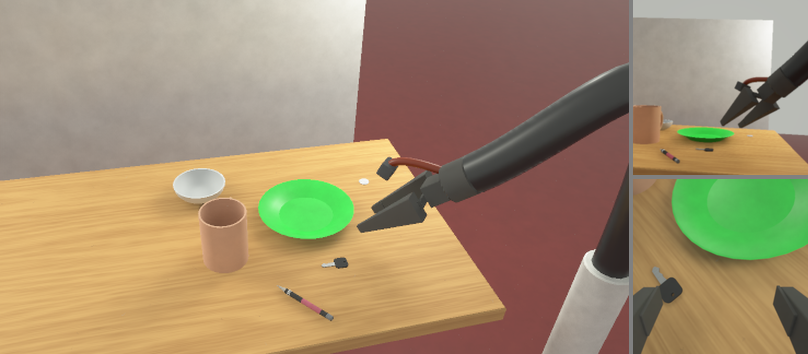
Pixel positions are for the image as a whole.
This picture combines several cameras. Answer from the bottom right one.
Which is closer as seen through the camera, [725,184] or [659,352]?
[659,352]

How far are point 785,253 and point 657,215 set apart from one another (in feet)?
0.559

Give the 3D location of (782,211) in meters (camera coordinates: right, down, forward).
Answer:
(0.070, -0.062, 0.179)

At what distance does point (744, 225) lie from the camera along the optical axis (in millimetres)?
180

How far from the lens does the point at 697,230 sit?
17.3 cm

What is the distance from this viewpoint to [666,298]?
0.535ft

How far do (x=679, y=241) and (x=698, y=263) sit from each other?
40 mm

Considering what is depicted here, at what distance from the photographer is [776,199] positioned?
0.187 metres

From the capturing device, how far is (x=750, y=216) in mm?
183

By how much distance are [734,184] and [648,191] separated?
13.2 centimetres

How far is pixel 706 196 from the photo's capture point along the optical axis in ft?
0.668

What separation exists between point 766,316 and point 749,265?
0.175ft

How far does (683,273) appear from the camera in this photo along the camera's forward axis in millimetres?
174

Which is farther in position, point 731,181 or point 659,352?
point 731,181

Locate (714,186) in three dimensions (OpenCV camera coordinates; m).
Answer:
(-0.009, -0.107, 0.208)

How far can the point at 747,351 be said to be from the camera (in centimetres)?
13.9

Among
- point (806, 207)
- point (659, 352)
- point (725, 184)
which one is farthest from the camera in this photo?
point (725, 184)
